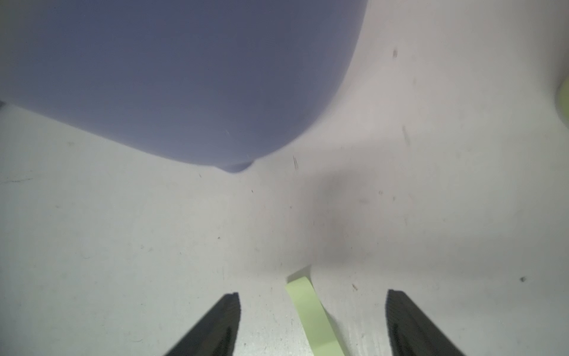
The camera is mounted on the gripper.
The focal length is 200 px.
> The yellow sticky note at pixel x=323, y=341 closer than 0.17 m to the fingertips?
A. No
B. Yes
B.
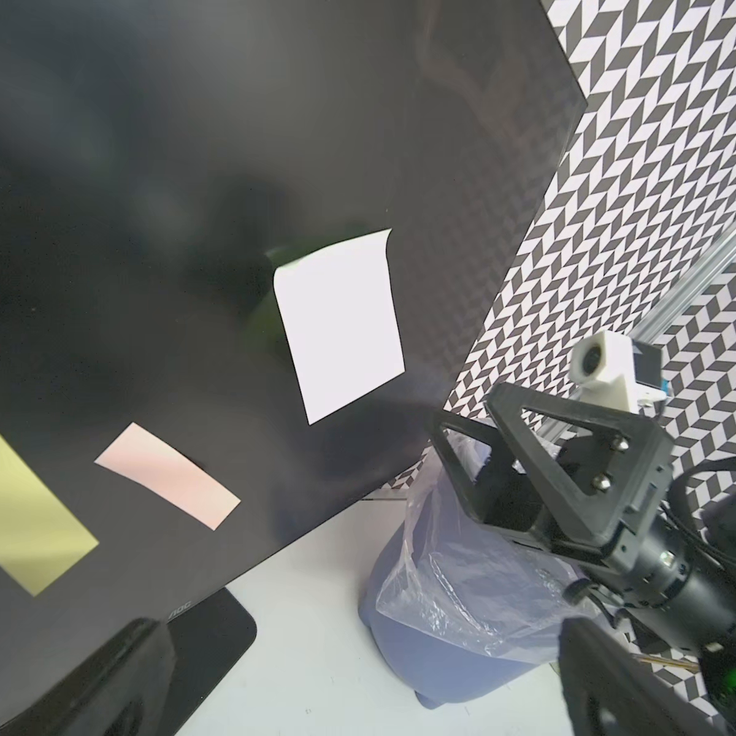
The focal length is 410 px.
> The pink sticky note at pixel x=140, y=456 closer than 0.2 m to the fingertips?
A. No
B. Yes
B.
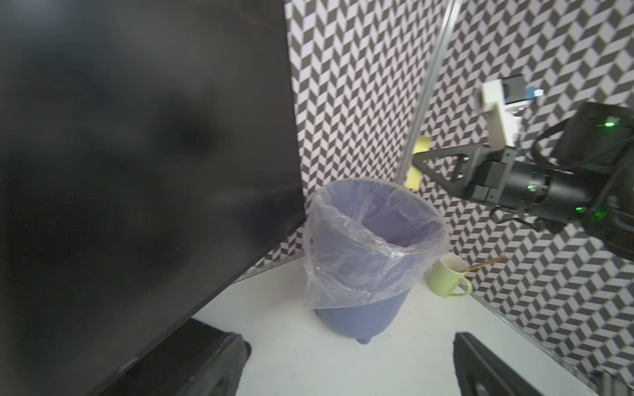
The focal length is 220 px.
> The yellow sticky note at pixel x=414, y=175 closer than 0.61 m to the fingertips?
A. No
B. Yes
B.
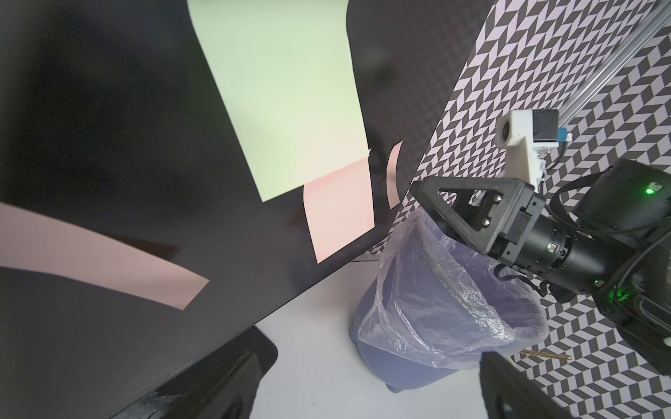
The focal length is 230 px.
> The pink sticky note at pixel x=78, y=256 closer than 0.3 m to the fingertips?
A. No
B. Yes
B.
